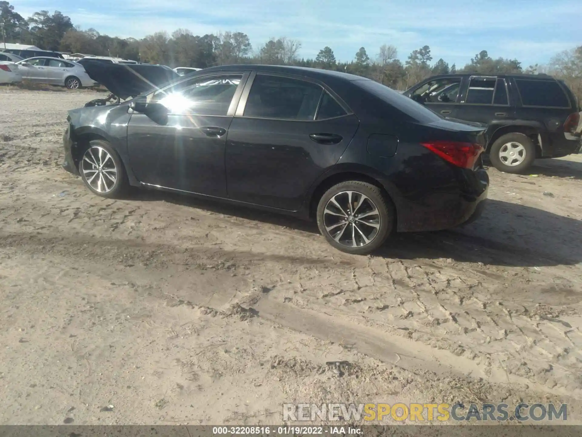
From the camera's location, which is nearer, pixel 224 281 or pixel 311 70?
pixel 224 281

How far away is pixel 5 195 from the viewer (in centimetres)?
602

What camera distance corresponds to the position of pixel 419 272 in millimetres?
4434

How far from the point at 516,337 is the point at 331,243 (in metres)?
1.94

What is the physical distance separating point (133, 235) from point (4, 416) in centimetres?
264

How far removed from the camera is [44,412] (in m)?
2.56

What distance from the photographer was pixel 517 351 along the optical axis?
3232mm

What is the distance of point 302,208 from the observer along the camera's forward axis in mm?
4867

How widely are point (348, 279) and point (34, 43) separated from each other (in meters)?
77.0

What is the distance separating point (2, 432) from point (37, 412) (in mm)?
178

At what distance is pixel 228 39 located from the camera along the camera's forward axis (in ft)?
119

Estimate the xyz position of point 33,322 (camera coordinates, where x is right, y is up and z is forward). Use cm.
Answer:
(-181, -73, 334)

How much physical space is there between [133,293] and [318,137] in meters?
2.20

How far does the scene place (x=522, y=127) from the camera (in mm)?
8867

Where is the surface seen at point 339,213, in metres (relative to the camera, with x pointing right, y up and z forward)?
(0.47, 0.05, 4.68)

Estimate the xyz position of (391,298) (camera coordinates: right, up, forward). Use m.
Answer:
(0.82, -0.65, 3.89)

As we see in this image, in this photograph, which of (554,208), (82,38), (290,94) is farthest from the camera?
(82,38)

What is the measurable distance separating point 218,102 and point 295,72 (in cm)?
91

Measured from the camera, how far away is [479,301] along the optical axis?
3.92m

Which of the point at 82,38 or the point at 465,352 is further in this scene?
the point at 82,38

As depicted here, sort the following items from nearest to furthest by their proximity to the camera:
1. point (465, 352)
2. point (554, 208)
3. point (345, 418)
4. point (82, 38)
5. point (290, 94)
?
1. point (345, 418)
2. point (465, 352)
3. point (290, 94)
4. point (554, 208)
5. point (82, 38)

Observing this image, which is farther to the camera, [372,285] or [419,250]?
[419,250]

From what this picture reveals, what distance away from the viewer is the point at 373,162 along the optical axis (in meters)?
4.40
